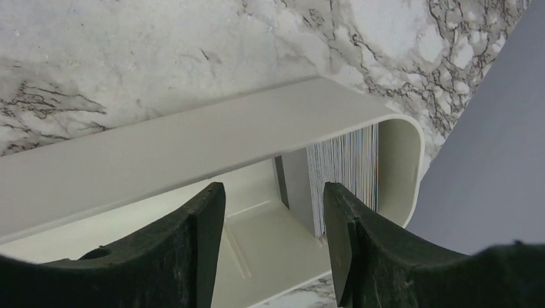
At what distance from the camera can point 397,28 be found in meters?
0.24

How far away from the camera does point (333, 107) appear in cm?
18.9

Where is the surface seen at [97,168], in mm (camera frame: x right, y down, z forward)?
(-83, 7, 161)

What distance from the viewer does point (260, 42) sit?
205 mm

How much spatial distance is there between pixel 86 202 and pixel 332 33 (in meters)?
0.17

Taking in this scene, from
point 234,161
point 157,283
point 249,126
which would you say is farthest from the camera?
point 249,126

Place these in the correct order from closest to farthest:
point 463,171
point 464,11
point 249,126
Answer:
point 249,126, point 464,11, point 463,171

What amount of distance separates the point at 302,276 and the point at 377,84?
154 millimetres

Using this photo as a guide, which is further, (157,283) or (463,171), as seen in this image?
(463,171)

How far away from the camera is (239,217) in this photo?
0.26 m

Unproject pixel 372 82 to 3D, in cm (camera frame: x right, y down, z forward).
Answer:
(7.8, -5.6, 25.4)

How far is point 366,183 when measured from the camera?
217 mm

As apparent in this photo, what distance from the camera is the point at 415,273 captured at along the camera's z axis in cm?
4.7

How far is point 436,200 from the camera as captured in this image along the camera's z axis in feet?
1.22

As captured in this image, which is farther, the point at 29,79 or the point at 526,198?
the point at 526,198

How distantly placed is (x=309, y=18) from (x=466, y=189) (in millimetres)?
258

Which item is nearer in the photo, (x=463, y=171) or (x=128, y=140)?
(x=128, y=140)

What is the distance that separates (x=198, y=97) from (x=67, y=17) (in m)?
0.08

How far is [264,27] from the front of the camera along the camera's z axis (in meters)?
0.20

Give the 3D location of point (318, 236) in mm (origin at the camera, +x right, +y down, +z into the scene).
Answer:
(31, 56, 227)

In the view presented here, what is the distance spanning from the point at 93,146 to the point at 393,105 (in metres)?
0.22

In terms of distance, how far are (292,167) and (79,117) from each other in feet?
0.42

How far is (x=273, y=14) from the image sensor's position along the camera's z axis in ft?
0.66
